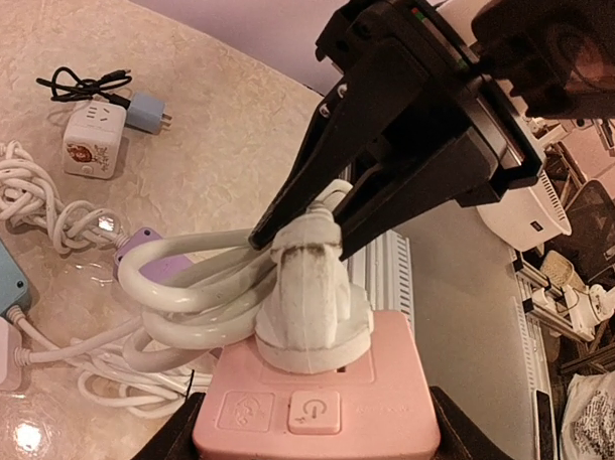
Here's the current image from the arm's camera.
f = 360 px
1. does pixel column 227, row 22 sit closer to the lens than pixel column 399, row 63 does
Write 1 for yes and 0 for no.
0
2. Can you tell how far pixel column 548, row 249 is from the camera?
about 58.7 inches
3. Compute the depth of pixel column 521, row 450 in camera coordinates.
about 18.0 inches
